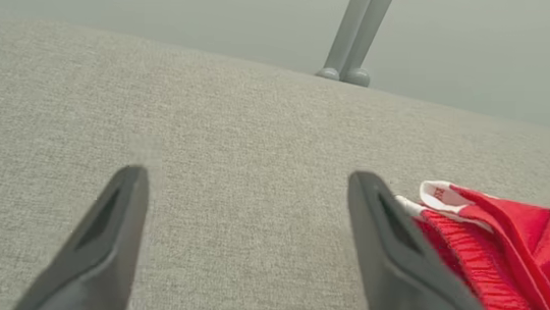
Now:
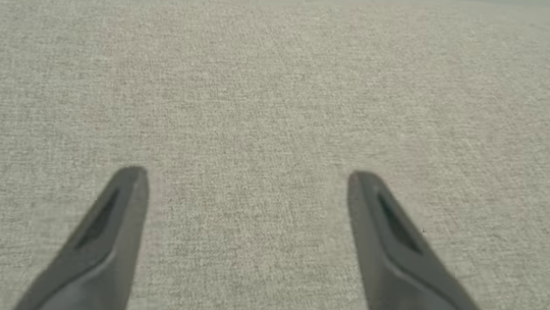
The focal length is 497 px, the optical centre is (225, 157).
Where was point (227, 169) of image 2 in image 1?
[248, 197]
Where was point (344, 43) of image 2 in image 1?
[344, 123]
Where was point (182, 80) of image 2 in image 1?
[221, 130]
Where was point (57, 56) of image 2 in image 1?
[131, 98]
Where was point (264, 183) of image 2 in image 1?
[273, 210]
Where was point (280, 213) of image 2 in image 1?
[282, 232]
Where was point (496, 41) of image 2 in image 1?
[464, 140]
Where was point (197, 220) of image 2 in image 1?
[223, 226]
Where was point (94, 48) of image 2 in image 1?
[158, 97]
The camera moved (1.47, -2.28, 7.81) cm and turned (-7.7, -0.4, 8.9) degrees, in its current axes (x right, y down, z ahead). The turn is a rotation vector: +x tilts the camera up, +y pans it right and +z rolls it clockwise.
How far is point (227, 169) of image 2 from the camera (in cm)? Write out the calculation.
Match in image 1: (248, 197)
Lens distortion: small
Without the rotation = (248, 197) rotated by (7.7, 0.4, -8.9) degrees = (252, 126)
Parallax in y = 126 - 169 = -43 px
Pixels from centre = 126 - 157 = -31 px
Depth = (focal length * move down - pixels from centre * move ahead) / parallax = (497 * (-2.28) - (-31) * 7.81) / (-43) = (-1133.16 - (-242.11)) / (-43) = -891.05 / (-43) = 20.7 cm
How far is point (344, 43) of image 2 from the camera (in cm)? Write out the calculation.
Match in image 1: (344, 123)
Lens distortion: small
Without the rotation = (344, 123) rotated by (7.7, 0.4, -8.9) degrees = (338, 36)
Parallax in y = 36 - 43 = -7 px, too small to triangulate
Estimated depth ≈ 29.7 cm
